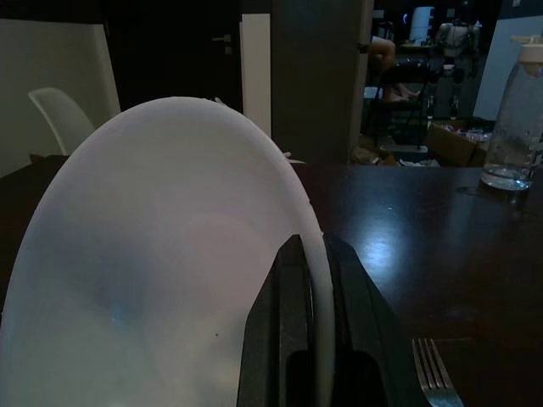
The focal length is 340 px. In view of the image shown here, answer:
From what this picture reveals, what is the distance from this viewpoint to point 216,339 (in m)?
0.135

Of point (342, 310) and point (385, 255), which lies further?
point (385, 255)

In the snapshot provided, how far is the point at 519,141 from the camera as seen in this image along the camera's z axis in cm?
53.6

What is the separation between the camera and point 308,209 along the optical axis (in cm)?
8.6

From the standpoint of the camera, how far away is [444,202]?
52.4 cm

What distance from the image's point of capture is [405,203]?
0.524 meters

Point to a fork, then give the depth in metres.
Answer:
(435, 373), 0.251 metres

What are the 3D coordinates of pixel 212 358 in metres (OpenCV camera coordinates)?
(-0.023, 0.063, 0.134)

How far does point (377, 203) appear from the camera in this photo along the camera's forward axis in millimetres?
526

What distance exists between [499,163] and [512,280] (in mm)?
286

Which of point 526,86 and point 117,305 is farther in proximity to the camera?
point 526,86

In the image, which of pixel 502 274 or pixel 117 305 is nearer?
pixel 117 305

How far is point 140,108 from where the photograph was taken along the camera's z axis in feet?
0.373

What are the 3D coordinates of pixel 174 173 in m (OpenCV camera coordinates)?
(-0.039, -0.009, 0.136)

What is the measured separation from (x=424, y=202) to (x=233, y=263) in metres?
0.464

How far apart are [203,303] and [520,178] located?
1.966 ft

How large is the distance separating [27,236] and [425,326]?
0.970 ft

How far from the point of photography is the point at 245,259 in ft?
0.429
